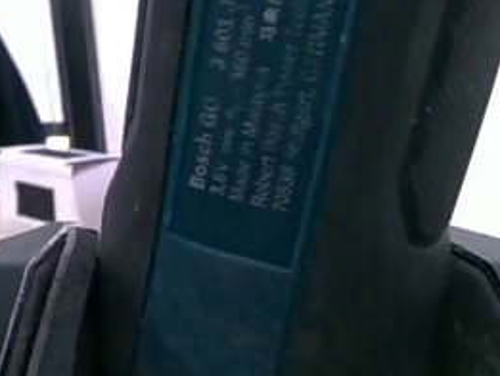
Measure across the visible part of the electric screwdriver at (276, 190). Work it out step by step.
True size ≈ 3.1 cm
Edge pixels: (119, 168), (448, 216)
Size in pixels = sqrt((448 - 119)^2 + (216 - 168)^2) = 332 px
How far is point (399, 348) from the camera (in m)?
0.073
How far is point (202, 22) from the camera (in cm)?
6.4
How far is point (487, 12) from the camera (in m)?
0.062
